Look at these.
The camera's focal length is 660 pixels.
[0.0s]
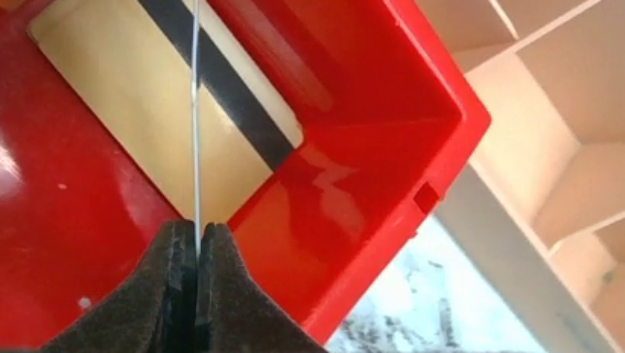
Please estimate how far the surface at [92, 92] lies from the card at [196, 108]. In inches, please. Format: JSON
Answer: {"value_in": 1.4}
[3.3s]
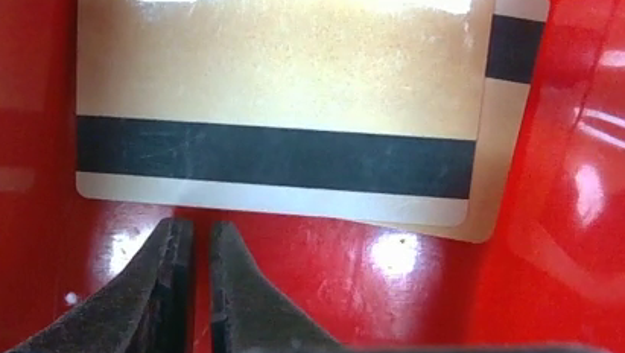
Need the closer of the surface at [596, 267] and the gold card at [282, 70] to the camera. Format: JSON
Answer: {"value": "surface at [596, 267]"}
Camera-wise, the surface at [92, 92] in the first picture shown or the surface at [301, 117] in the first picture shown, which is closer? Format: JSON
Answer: {"value": "surface at [92, 92] in the first picture shown"}
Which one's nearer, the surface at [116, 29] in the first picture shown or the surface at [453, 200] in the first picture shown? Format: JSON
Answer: {"value": "surface at [116, 29] in the first picture shown"}
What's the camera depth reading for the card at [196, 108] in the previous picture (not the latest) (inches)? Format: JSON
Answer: {"value_in": 8.7}
